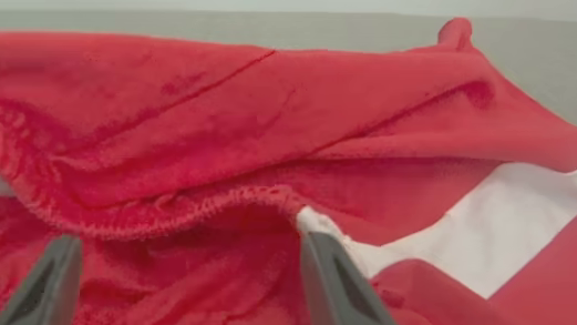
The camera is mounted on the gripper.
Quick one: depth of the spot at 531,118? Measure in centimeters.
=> 27.9
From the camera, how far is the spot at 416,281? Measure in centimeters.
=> 17.4
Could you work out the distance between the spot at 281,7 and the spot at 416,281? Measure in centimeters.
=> 51.6
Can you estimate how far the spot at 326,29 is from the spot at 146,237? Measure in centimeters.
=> 30.3
